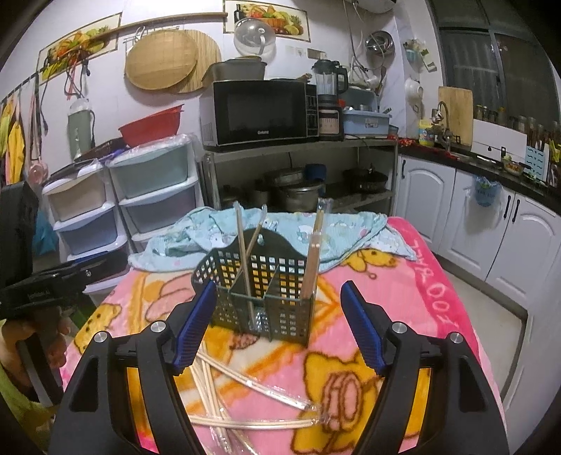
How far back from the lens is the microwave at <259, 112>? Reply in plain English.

In camera coordinates, the microwave at <259, 112> has a depth of 29.4 inches.

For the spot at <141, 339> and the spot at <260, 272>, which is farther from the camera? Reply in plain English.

Depth comparison of the spot at <141, 339> and the spot at <260, 272>: the farther is the spot at <260, 272>.

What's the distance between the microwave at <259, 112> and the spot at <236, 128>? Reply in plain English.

distance from the microwave at <259, 112> to the spot at <236, 128> is roughly 4.4 inches

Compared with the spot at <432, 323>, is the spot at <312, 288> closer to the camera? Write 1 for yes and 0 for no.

1

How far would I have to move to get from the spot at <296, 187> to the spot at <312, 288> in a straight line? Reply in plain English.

Going straight from the spot at <296, 187> to the spot at <312, 288> covers 31.6 inches.

